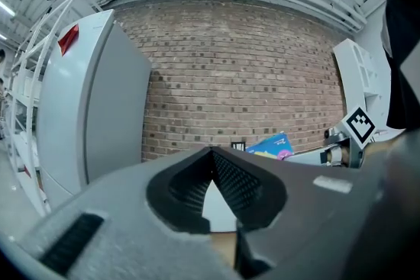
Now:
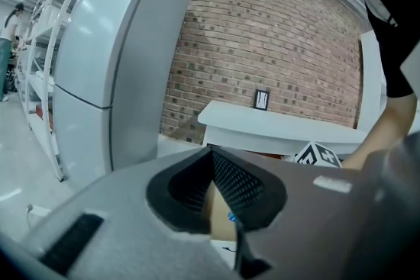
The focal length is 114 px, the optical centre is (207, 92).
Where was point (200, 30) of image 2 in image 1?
[167, 90]
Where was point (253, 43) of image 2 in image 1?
[221, 95]
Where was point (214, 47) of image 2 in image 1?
[183, 106]
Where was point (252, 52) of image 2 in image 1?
[221, 104]
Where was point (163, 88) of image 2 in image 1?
[138, 153]
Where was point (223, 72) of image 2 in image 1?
[195, 130]
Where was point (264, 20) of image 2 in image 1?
[229, 67]
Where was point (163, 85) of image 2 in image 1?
[138, 151]
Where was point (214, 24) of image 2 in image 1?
[179, 81]
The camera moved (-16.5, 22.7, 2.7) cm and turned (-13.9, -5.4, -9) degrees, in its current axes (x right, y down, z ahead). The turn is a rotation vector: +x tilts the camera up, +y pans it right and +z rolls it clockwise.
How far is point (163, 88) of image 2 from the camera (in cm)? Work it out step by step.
Match in image 1: (138, 153)
Lens distortion: too large to triangulate
Depth ≈ 77.1 cm
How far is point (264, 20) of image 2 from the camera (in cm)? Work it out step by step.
Match in image 1: (229, 67)
Lens distortion: too large to triangulate
Depth ≈ 83.4 cm
